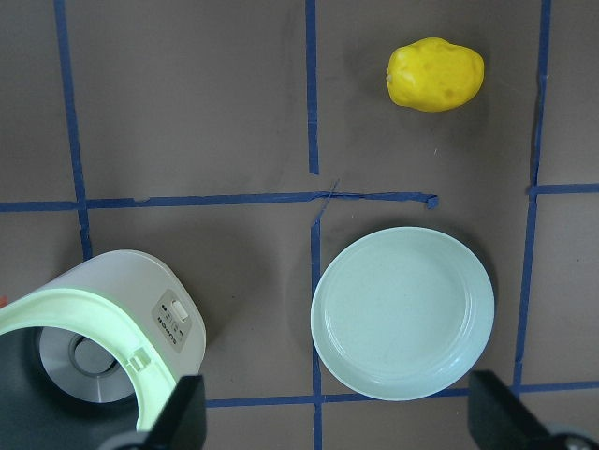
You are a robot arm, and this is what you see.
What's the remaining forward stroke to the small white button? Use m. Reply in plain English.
About 0.243 m.

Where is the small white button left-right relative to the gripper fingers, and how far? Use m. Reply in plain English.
Roughly 0.125 m left.

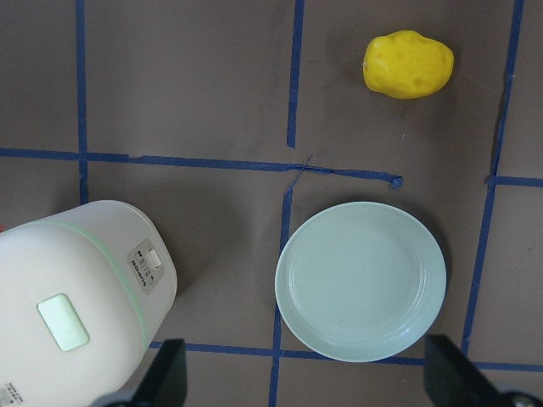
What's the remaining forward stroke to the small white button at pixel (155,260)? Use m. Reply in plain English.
About 0.245 m.

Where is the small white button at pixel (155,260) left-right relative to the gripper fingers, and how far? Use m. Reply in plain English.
Roughly 0.135 m left.

